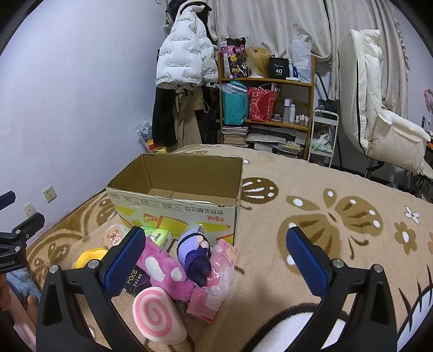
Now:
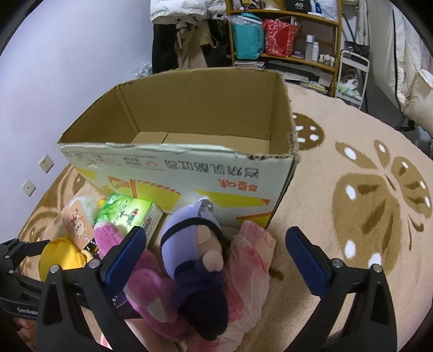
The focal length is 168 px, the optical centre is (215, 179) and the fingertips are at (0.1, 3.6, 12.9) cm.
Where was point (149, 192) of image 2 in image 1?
[168, 225]
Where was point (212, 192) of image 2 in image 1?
[203, 223]
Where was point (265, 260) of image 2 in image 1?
[232, 259]
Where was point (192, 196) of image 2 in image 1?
[193, 225]
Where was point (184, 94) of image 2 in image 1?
[186, 168]
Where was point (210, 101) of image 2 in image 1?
[202, 174]
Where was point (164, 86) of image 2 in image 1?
[174, 161]
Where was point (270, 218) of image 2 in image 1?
[233, 238]
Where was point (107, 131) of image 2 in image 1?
[134, 184]
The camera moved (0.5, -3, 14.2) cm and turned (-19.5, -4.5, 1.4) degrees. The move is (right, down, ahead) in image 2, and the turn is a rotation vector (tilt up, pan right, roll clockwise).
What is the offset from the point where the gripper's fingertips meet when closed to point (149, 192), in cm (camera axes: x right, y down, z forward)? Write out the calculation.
Same point in image 1: (168, 225)
Lens distortion: small
Without the rotation = (168, 225) rotated by (19.5, 4.5, -1.4) degrees = (184, 167)
Shift in x = 184 - 149 = 35 px
Pixels from centre = 184 - 215 = -31 px
Depth = (focal length * move right - pixels from centre * move ahead) / shift = (168 * 0.5 - (-31) * 14.2) / 35 = (84 - (-440.2)) / 35 = 524.2 / 35 = 15.0 cm
Right of the camera ~ -6.3 cm
Down from the camera ~ 1.2 cm
From the fingertips = (right, down, depth) - fingertips = (-6.3, 1.2, 15.0) - (0.1, 3.6, 12.9) = (-6.4, -2.4, 2.1) cm
Between the fingers? no
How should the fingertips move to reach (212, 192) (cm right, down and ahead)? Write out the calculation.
Same point in image 1: (203, 223)
Lens distortion: too large to triangulate
Depth ~ 11.7 cm
Right of the camera = (x - centre x) * depth / focal length = (212 - 215) * 11.7 / 168 = -0.2 cm
Down from the camera = (y - centre y) * depth / focal length = (192 - 179) * 11.7 / 168 = 0.9 cm
From the fingertips = (right, down, depth) - fingertips = (-0.2, 0.9, 11.7) - (0.1, 3.6, 12.9) = (-0.3, -2.7, -1.2) cm
Between the fingers? no
